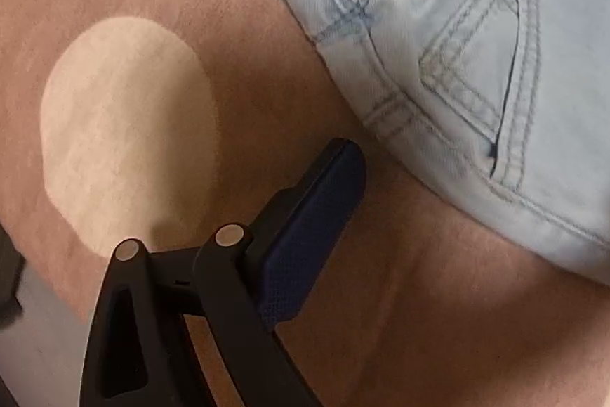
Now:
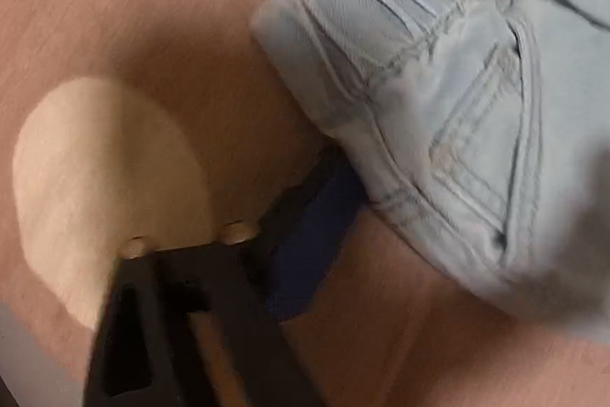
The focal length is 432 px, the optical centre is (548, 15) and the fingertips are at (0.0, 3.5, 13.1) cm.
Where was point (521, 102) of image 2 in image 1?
[516, 20]
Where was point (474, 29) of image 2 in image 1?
out of view
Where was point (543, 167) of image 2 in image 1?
[539, 82]
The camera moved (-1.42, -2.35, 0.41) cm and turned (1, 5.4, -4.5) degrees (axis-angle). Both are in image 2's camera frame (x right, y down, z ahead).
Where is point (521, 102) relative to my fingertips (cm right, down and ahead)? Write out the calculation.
Match in image 1: (516, 20)
Lens distortion: small
Corrected for the turn = (516, 20) rotated by (-1, -5.4, 4.5) degrees = (474, 23)
Disparity in y = 23 - 102 = -79 px
Pixels from centre = 23 - 15 = 8 px
Depth = (focal length × move down - pixels from centre × move ahead) / disparity = (432 × (-2.35) - 8 × 0.41) / (-79) = (-1015.2 - 3.28) / (-79) = -1018.48 / (-79) = 12.9 cm
Right of the camera = (x - centre x) × depth / focal length = (521 - 548) × 12.9 / 432 = -0.8 cm
Down from the camera = (y - centre y) × depth / focal length = (102 - 15) × 12.9 / 432 = 2.6 cm
From the fingertips = (right, down, depth) - fingertips = (-0.8, 2.6, 12.9) - (0.0, 3.5, 13.1) = (-0.8, -0.9, -0.2) cm
Between the fingers? yes
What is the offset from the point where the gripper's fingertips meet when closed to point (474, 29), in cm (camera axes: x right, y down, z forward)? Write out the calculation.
Match in image 1: out of view, so can't triangulate
Depth ≈ 12.2 cm
Right of the camera = (x - centre x) × depth / focal length = (474 - 548) × 12.2 / 432 = -2.1 cm
Down from the camera = (y - centre y) × depth / focal length = (29 - 15) × 12.2 / 432 = 0.4 cm
From the fingertips = (right, down, depth) - fingertips = (-2.1, 0.4, 12.2) - (0.0, 3.5, 13.1) = (-2.1, -3.1, -0.9) cm
Between the fingers? no
